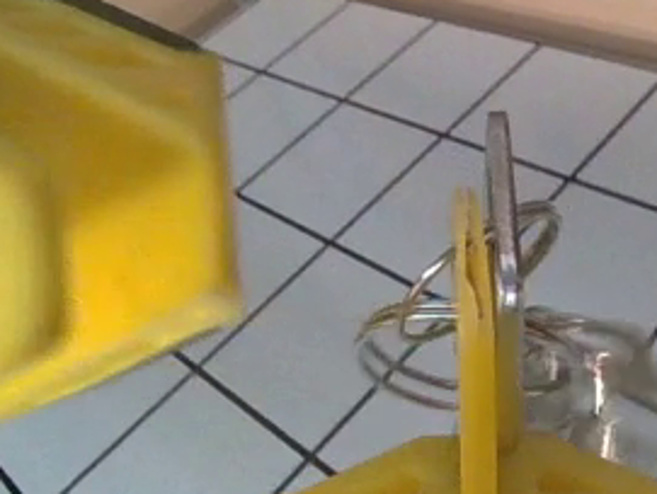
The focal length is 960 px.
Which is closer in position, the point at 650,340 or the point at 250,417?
the point at 650,340

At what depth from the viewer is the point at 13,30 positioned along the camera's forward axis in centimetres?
11.1

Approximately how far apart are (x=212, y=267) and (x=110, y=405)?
465 millimetres

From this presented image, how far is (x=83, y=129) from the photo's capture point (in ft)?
0.321

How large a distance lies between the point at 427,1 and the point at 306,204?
21.9cm

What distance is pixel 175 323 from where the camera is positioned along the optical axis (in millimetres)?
93

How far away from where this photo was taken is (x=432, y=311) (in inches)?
19.04

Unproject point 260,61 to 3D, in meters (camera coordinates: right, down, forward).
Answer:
(-0.052, -0.144, 0.744)

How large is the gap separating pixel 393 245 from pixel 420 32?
217 millimetres

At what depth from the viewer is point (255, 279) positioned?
0.560 metres

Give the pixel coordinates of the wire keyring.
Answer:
(505,207)

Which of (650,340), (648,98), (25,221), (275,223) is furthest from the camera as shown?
(275,223)

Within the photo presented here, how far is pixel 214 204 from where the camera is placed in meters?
0.087

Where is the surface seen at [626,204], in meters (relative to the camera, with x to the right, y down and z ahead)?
(0.155, -0.021, 0.484)

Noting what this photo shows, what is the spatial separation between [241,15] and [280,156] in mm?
225

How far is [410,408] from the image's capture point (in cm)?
45.1

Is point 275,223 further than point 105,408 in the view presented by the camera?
Yes

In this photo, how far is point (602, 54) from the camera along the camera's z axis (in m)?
0.592
